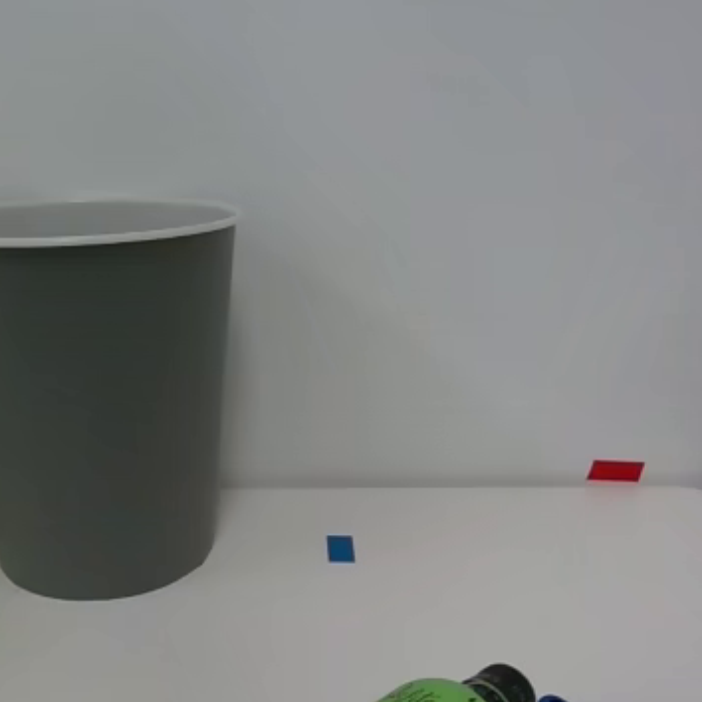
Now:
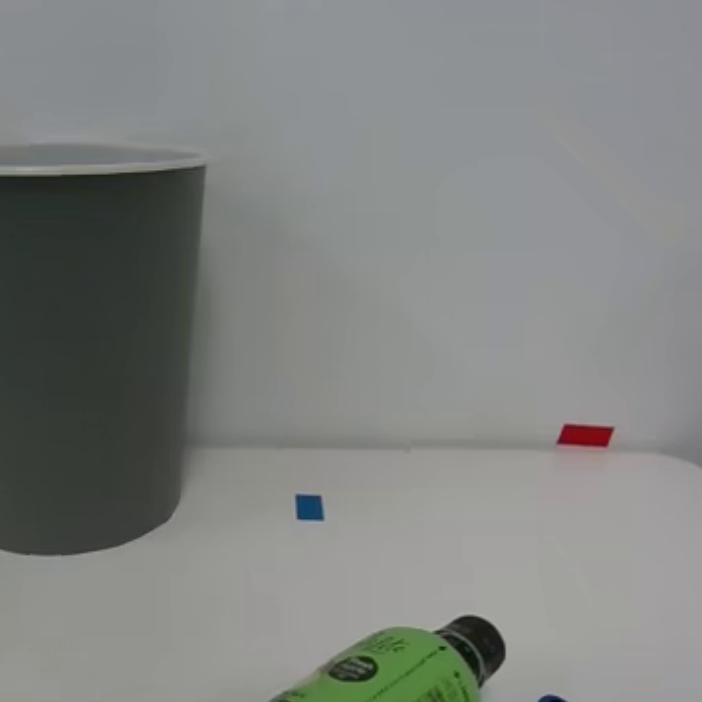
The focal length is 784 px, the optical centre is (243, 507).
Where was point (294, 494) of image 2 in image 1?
[326, 535]
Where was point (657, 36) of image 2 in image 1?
[677, 83]
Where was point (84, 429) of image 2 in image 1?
[120, 480]
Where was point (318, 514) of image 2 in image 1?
[349, 555]
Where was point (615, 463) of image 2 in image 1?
[646, 499]
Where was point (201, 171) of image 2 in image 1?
[231, 230]
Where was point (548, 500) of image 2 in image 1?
[578, 539]
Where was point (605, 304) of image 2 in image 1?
[632, 342]
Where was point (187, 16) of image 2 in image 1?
[215, 79]
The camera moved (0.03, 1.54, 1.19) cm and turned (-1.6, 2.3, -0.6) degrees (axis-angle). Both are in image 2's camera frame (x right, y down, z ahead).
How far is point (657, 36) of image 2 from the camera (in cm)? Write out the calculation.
Match in image 1: (677, 83)
Lens distortion: too large to triangulate
Estimated depth ≈ 51.6 cm
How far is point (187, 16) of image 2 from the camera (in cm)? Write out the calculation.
Match in image 1: (215, 79)
Lens distortion: too large to triangulate
Estimated depth ≈ 50.6 cm
